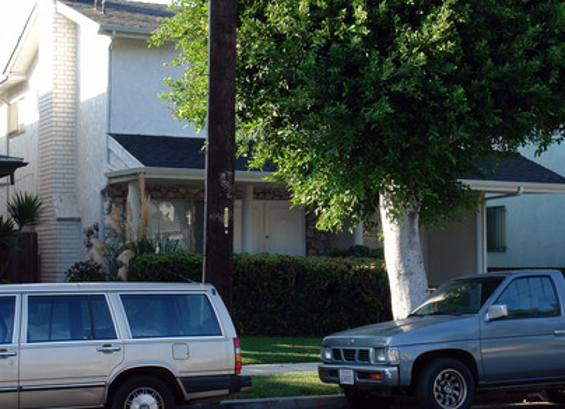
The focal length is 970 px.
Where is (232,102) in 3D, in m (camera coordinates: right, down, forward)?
(-0.61, -1.25, 12.03)

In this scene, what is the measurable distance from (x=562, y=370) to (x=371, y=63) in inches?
180

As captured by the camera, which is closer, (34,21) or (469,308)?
(469,308)

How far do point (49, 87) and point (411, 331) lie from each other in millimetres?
16465

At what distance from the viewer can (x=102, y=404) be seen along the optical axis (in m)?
9.98

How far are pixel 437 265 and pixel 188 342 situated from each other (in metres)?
17.7

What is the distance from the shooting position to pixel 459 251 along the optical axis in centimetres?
2632

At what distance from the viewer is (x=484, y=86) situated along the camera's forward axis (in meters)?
13.0

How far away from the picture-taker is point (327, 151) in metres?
13.0

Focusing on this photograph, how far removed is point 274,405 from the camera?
12.1 meters

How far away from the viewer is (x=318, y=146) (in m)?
13.5

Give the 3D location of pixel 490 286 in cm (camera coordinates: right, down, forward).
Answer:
(258, 102, 1197)

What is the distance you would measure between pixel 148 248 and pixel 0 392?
410 inches

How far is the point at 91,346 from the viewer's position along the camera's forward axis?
995 cm

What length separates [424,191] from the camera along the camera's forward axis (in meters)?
13.6

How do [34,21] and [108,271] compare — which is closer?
[108,271]

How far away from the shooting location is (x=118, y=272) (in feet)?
66.1

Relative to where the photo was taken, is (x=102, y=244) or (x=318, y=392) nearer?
(x=318, y=392)

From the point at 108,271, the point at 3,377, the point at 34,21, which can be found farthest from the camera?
the point at 34,21

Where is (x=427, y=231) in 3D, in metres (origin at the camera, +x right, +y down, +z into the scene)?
(4.04, 0.76, 26.96)

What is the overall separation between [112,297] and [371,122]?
4433 mm

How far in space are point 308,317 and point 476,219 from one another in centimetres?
752

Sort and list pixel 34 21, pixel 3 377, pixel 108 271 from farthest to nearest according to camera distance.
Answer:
pixel 34 21, pixel 108 271, pixel 3 377
